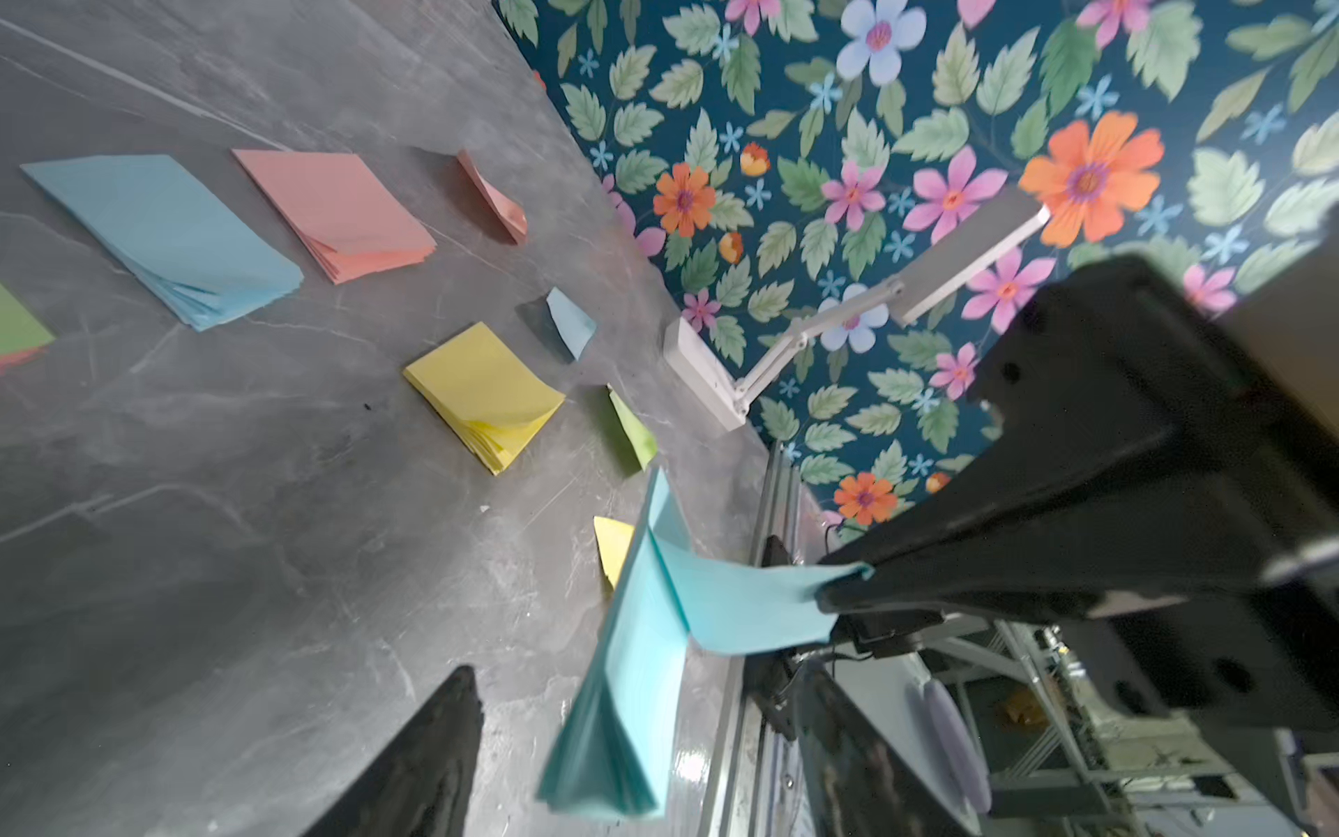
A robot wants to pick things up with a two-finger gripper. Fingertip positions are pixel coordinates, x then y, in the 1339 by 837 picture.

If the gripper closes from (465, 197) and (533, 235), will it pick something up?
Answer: Yes

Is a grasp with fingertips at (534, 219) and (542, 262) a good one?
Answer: No

